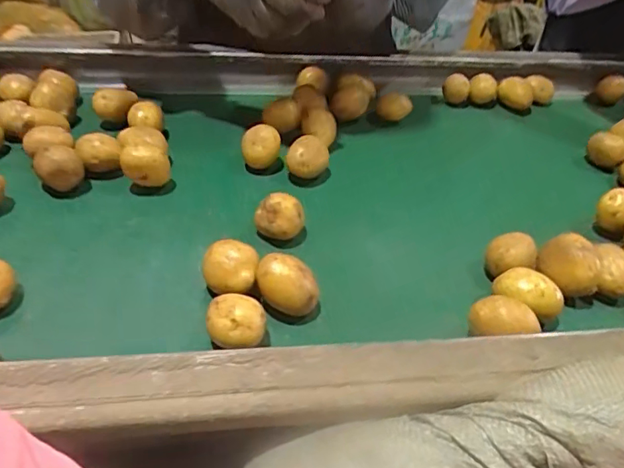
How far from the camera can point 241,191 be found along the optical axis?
594 mm

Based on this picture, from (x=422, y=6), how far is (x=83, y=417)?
25.95 inches

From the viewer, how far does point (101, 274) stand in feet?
1.63

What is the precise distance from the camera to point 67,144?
21.32 inches

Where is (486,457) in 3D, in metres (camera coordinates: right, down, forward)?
(0.100, 0.129, 0.300)

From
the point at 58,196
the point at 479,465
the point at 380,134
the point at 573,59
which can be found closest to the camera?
the point at 479,465

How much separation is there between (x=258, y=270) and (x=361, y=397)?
0.458ft

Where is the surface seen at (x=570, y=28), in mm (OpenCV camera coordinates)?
(440, -350, 888)

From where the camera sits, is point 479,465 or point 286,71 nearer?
point 479,465

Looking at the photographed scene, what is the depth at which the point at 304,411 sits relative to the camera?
1.065ft

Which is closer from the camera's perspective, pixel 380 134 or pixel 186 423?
pixel 186 423

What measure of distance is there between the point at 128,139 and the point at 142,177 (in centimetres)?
5.1

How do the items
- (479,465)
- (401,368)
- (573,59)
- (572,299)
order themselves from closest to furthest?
(479,465) → (401,368) → (572,299) → (573,59)

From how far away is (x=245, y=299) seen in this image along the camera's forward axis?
39.8cm

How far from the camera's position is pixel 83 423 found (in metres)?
0.30

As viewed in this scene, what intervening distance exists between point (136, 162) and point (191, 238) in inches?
4.05

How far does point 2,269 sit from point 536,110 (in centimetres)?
72.5

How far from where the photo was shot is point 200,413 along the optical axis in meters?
0.31

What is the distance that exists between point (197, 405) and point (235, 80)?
1.796 feet

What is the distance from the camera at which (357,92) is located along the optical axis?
72.8 cm

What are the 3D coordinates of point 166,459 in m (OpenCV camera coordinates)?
(-0.116, 0.180, 0.417)

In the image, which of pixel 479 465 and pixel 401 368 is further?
pixel 401 368

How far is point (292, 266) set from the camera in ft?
1.41
